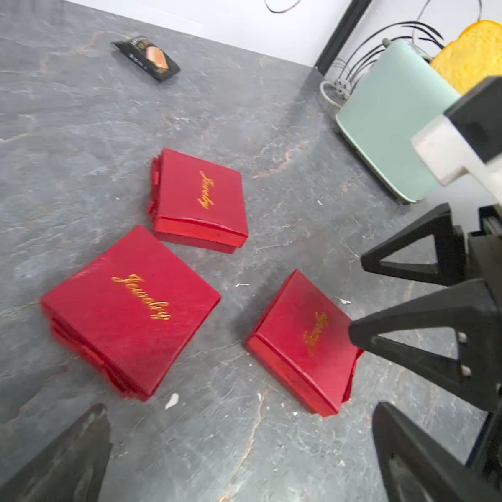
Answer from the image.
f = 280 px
1. Right or left: which way to slide the gripper toward the red box @ x=127, y=312?
left
2. How far ahead, along the approach direction, is the red box @ x=127, y=312 from the gripper fingers (millimetres)?
84
